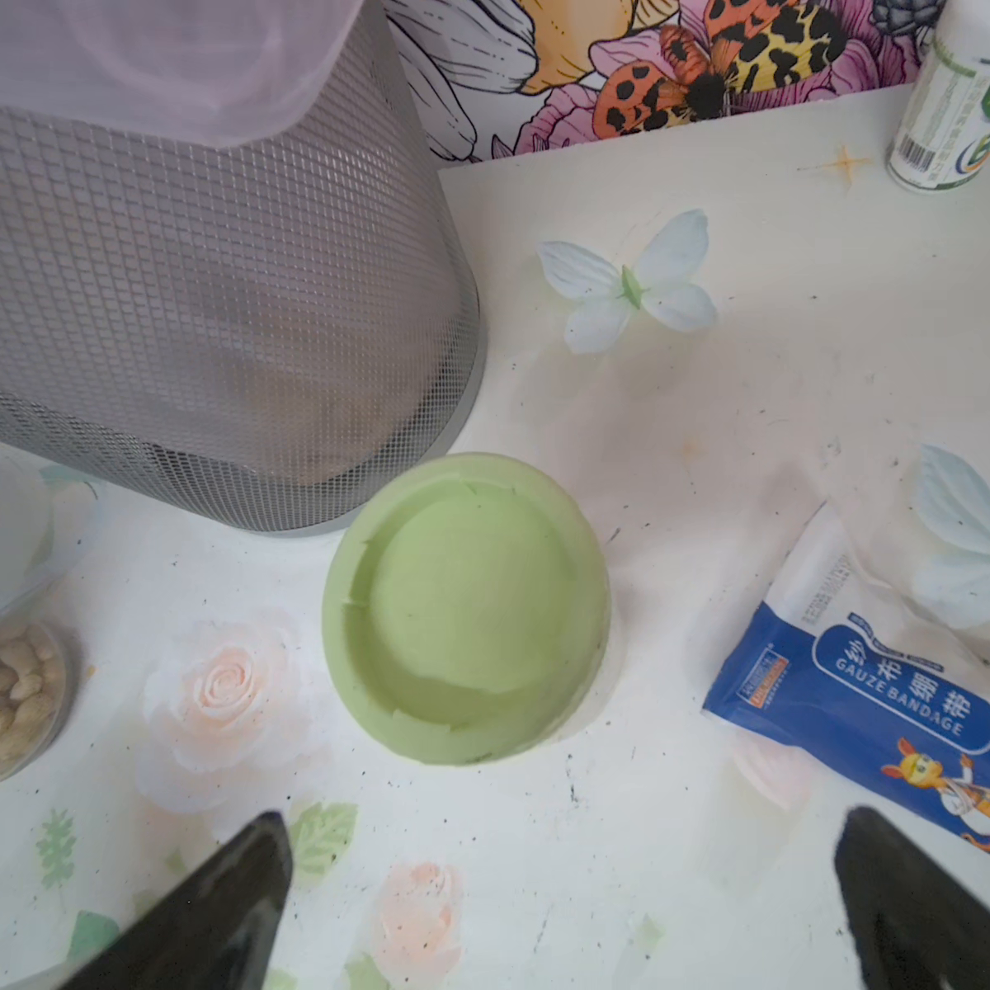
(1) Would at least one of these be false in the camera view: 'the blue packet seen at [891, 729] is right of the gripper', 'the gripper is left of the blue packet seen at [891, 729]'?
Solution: no
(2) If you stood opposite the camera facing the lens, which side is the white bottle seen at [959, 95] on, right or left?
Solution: left
